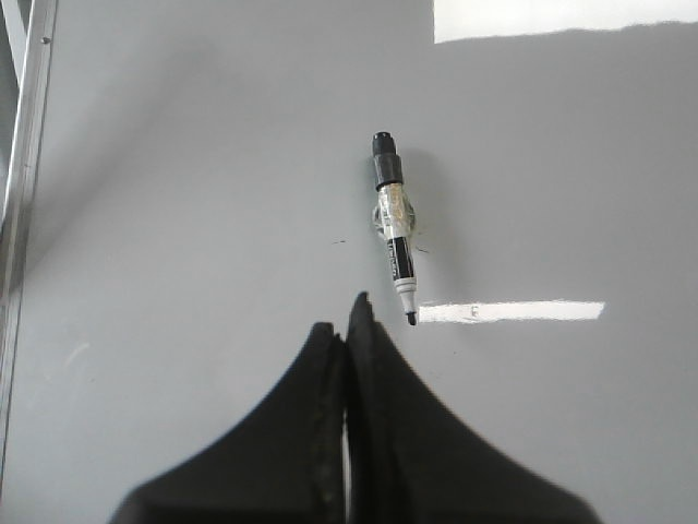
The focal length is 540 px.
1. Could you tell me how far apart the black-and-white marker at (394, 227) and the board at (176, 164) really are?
7.0 inches
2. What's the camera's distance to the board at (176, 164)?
16.0 inches
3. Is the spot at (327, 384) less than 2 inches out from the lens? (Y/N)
N
